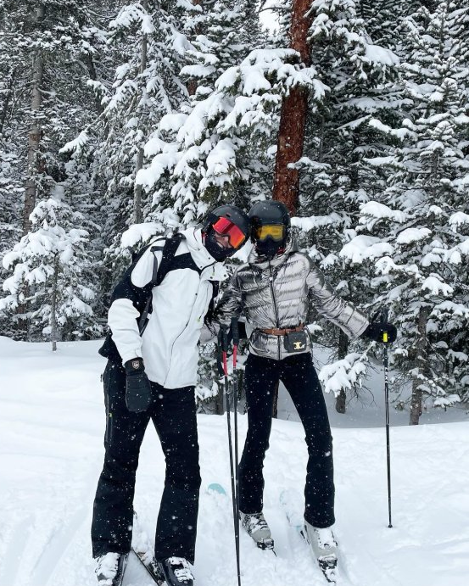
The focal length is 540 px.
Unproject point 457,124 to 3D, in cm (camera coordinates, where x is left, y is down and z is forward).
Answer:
(-391, -295, 931)

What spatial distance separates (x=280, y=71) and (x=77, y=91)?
1339 centimetres

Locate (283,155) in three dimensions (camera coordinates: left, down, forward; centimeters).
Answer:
(-86, -241, 941)

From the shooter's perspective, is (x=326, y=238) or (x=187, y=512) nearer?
(x=187, y=512)

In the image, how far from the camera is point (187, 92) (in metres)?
14.1

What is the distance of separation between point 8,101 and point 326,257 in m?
16.3

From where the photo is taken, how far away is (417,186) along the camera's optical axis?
31.4 feet

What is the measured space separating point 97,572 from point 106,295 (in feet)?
73.1

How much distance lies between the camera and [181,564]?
355cm

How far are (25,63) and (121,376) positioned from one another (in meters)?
18.5

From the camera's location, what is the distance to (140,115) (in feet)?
45.3

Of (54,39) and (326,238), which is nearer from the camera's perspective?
(326,238)

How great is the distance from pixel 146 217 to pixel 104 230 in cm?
1313

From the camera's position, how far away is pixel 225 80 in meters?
8.79

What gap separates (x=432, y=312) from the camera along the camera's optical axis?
31.0 feet

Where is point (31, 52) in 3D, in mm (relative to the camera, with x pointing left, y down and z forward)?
(6793, -8080, 18129)

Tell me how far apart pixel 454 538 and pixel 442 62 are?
7999 millimetres

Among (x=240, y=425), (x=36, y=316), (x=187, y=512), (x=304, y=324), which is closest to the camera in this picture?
(x=187, y=512)

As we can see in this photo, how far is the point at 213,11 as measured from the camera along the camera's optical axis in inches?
464

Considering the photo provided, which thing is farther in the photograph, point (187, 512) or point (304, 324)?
point (304, 324)

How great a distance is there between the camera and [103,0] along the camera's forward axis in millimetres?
25308

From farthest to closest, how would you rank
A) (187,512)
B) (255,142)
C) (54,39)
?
(54,39) > (255,142) > (187,512)

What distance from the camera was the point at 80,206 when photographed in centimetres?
2439
